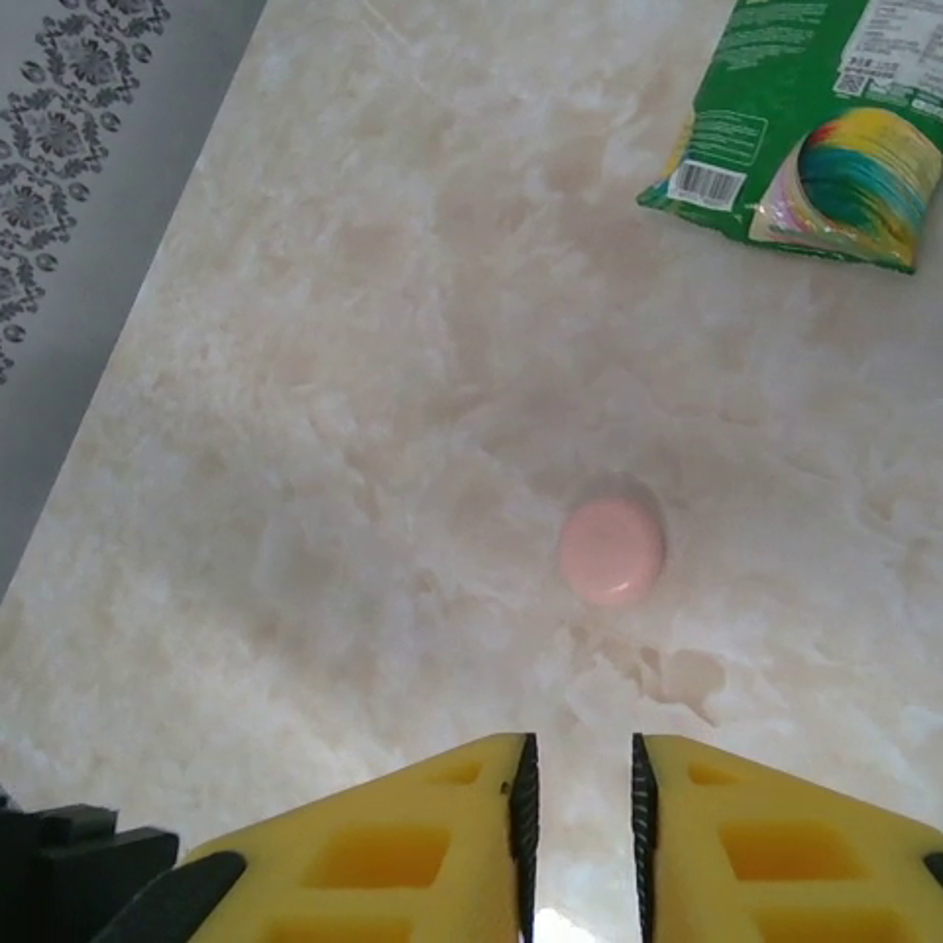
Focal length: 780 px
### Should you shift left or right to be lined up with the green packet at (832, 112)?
right

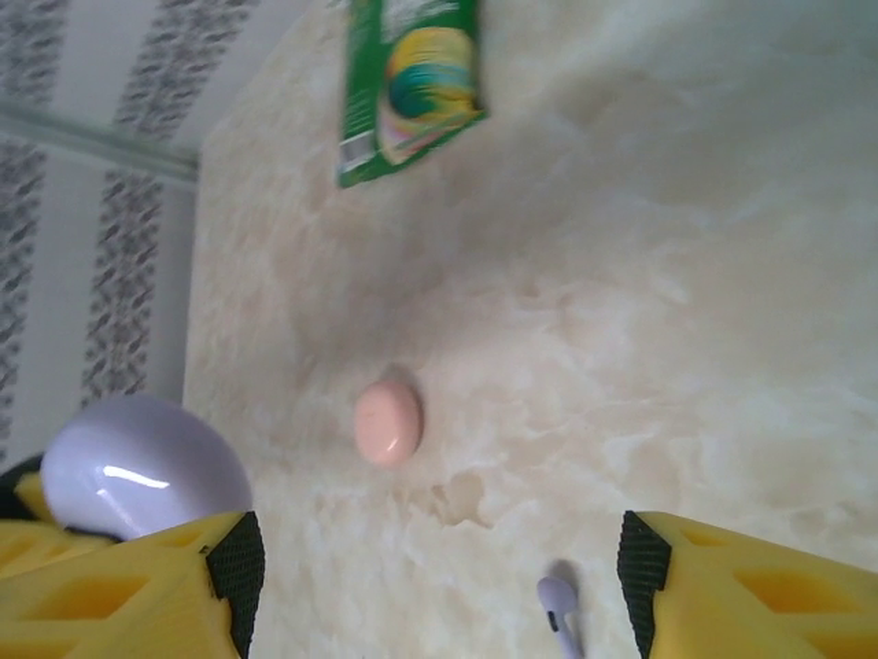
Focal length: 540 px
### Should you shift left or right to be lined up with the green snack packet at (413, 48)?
left

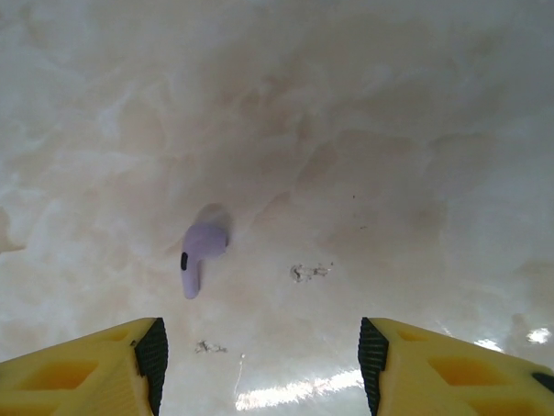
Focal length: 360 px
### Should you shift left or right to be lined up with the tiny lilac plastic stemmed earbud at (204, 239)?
left

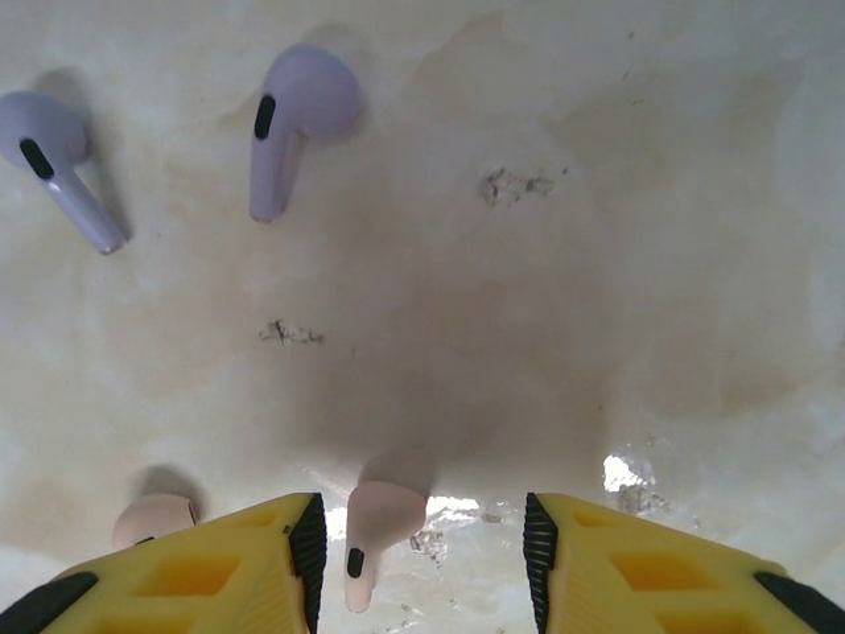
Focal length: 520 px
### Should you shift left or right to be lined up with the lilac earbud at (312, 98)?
left

